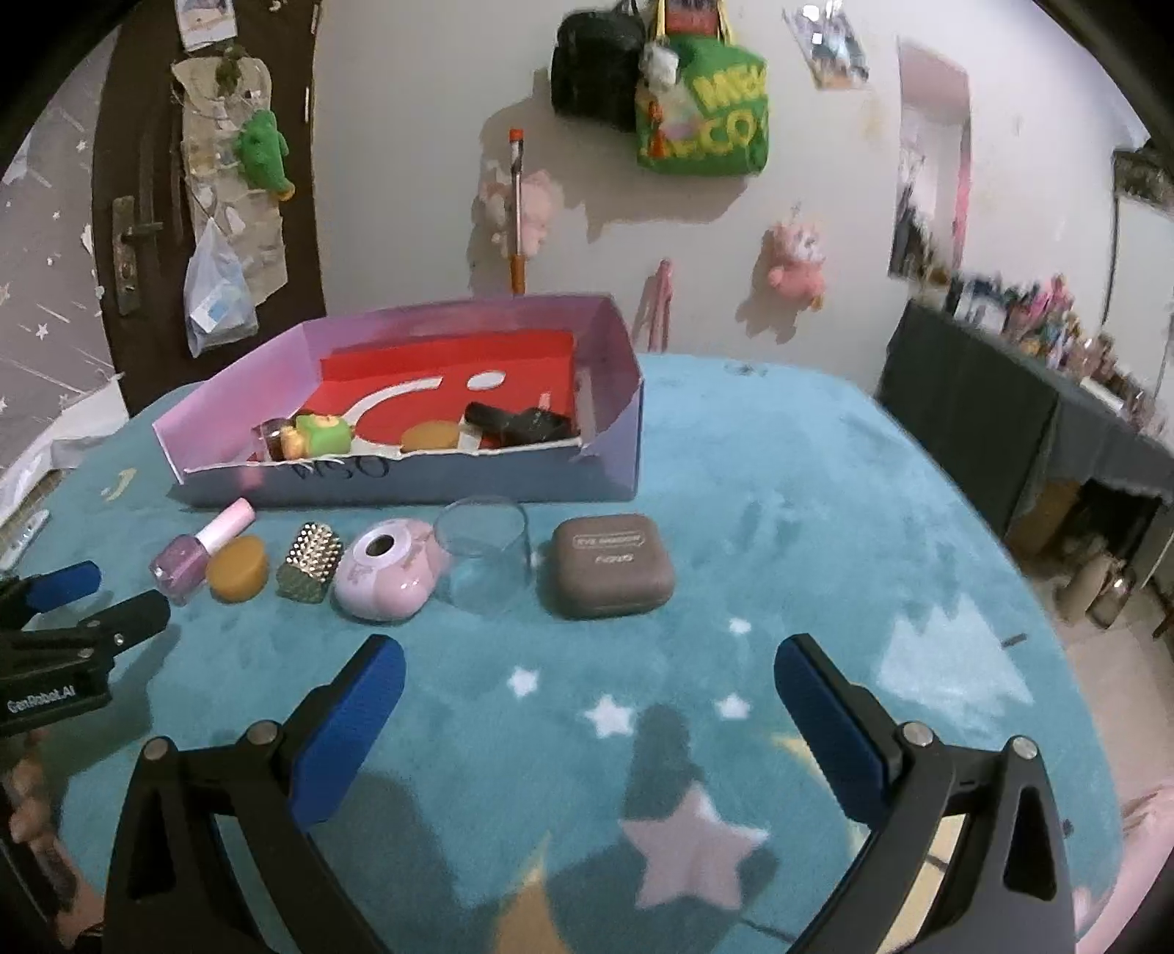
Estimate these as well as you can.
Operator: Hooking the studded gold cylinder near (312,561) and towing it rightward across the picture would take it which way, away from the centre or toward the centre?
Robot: toward the centre
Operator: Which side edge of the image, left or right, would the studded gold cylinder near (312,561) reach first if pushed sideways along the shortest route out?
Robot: left
